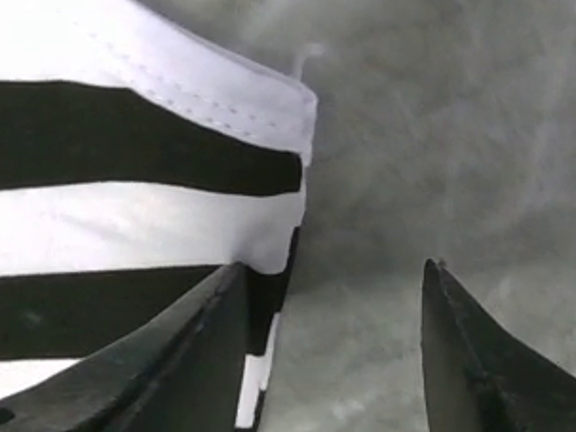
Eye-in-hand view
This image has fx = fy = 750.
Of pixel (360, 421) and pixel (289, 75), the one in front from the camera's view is pixel (289, 75).
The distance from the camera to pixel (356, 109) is one hundred thirty-nine millimetres.
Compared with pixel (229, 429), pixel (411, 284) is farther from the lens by twenty-seven millimetres.
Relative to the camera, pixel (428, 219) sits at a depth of one hundred forty-nine millimetres.
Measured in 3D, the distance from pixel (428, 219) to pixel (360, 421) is fifty-two millimetres.
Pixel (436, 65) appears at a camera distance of one hundred thirty-six millimetres.
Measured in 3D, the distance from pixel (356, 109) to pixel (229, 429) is sixty-one millimetres.
